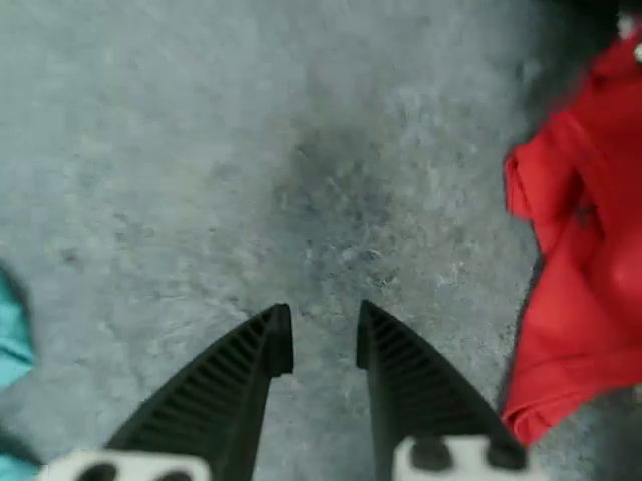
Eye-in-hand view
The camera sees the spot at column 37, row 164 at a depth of 249 millimeters.
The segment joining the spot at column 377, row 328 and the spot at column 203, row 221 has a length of 153 millimeters.
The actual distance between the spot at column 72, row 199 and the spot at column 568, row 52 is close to 273 millimeters.
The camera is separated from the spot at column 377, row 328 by 119 millimeters.
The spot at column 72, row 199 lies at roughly 253 millimeters from the camera.
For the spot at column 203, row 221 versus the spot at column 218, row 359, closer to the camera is the spot at column 218, row 359.
